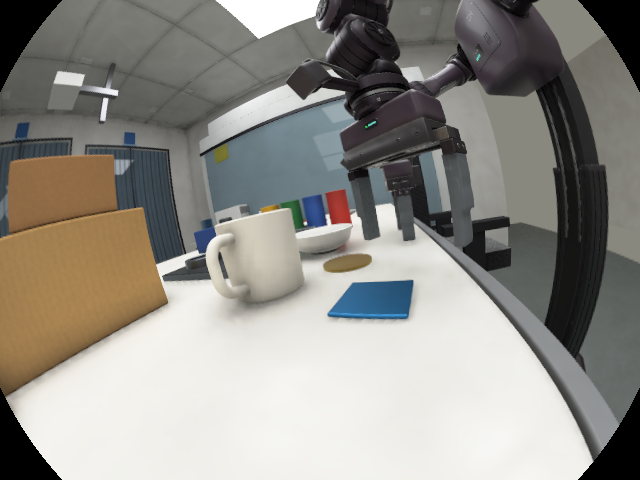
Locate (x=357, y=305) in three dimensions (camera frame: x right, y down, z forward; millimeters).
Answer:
(28, 49, 153)

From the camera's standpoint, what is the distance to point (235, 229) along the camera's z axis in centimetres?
18.5

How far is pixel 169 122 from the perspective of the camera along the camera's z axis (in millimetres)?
2596

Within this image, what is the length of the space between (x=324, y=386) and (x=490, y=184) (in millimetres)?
2990

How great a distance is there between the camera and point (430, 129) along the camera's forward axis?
0.13 m

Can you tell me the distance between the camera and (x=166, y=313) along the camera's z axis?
203 millimetres

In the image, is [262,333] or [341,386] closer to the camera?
[341,386]

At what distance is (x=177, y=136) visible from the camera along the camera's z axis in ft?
9.62

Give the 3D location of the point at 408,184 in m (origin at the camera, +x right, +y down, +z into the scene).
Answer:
(0.147, -0.093, 0.325)

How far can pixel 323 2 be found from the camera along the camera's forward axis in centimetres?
13.6

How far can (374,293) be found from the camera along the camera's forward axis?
0.545 ft

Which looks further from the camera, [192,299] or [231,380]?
[192,299]

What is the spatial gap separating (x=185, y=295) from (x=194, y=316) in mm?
104

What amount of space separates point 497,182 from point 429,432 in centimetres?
305.1

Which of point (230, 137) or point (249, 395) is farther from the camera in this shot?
point (230, 137)

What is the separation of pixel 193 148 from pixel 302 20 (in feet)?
9.32

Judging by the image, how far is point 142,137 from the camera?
2.23m

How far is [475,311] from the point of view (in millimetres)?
105

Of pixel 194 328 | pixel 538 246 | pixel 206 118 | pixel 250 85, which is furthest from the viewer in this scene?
pixel 206 118

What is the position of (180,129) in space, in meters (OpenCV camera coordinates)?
(-2.601, -2.060, 2.985)

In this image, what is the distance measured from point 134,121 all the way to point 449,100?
453.4 cm

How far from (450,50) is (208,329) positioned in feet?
11.99

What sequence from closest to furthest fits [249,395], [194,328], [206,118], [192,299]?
[249,395] → [194,328] → [192,299] → [206,118]
